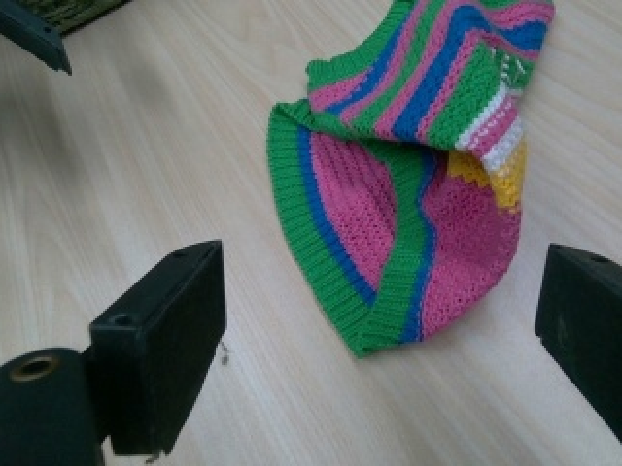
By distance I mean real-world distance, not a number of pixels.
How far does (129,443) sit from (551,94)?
23.8cm

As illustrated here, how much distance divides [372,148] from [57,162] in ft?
0.670

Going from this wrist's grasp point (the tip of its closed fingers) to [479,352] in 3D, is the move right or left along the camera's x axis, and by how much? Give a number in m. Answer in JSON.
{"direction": "right", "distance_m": 0.054}

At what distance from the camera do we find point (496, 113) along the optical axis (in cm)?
14.3

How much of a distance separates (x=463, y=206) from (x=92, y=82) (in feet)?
0.894

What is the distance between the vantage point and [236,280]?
214mm

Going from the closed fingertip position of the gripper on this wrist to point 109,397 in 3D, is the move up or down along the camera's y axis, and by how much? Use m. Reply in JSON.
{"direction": "down", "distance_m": 0.019}

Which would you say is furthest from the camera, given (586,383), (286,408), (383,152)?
(383,152)

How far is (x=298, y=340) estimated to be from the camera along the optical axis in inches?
7.59

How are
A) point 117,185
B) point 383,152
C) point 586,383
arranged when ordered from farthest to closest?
point 117,185 > point 383,152 > point 586,383

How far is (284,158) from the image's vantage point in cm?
23.0

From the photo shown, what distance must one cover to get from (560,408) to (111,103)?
308 mm

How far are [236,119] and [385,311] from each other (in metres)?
0.151

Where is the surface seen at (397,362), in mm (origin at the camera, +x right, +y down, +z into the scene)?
(37, 55, 178)

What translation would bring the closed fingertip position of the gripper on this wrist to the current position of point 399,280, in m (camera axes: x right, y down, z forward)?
(0.022, 0.014, 0.071)

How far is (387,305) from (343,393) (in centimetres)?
4.2

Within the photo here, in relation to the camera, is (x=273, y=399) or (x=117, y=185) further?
(x=117, y=185)

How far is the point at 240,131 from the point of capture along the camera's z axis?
0.254 meters

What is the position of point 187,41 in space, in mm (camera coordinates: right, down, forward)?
(-86, -135, 302)

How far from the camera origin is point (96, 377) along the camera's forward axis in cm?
6.7

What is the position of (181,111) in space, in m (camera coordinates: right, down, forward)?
(-0.081, -0.077, 0.273)

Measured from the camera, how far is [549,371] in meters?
0.162

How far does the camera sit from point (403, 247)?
19.0cm

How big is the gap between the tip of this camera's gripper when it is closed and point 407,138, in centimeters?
7.1

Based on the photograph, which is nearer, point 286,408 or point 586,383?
point 586,383

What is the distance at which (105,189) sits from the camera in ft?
0.854
